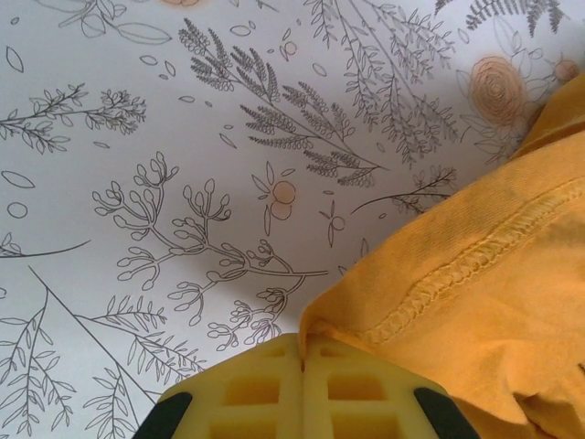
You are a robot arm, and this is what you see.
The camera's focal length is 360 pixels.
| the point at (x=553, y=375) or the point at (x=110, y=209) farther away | point at (x=553, y=375) |
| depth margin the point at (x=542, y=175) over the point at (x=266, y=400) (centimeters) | 2.5 |
